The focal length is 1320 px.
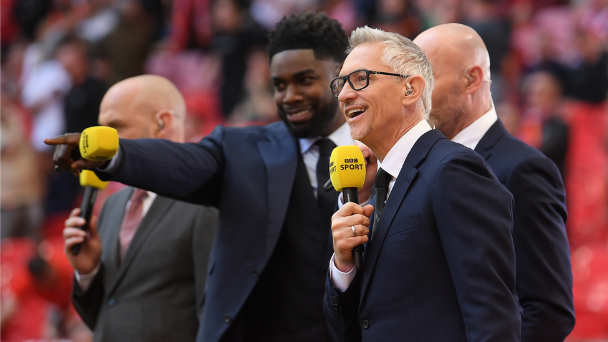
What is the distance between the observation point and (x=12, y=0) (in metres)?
23.4

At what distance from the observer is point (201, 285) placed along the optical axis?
5926mm

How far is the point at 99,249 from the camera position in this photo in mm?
6363

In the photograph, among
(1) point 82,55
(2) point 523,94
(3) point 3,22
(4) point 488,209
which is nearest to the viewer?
(4) point 488,209

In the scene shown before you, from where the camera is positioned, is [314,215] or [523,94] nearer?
[314,215]

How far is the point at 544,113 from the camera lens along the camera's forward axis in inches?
506

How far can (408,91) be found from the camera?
425 cm

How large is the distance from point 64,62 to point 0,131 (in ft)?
8.21

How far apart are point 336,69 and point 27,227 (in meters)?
10.3

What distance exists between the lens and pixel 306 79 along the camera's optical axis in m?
5.71

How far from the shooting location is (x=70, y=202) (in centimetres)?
1672

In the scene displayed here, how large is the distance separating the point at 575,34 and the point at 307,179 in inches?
407

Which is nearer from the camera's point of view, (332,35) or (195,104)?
(332,35)

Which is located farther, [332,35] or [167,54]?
[167,54]

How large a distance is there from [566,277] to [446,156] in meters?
1.42

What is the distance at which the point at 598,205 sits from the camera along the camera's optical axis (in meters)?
14.1

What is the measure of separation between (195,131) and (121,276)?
9183 mm

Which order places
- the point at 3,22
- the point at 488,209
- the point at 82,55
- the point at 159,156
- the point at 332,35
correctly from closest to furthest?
1. the point at 488,209
2. the point at 159,156
3. the point at 332,35
4. the point at 82,55
5. the point at 3,22

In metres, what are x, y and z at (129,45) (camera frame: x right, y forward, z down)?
(-2.50, 18.81, -1.79)

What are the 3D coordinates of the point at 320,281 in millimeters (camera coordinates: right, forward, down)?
(67, 5312, 445)

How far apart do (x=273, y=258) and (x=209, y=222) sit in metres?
0.85

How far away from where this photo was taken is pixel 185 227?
6187mm

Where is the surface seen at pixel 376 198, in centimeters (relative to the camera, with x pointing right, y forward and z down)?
(23, 418, 9)
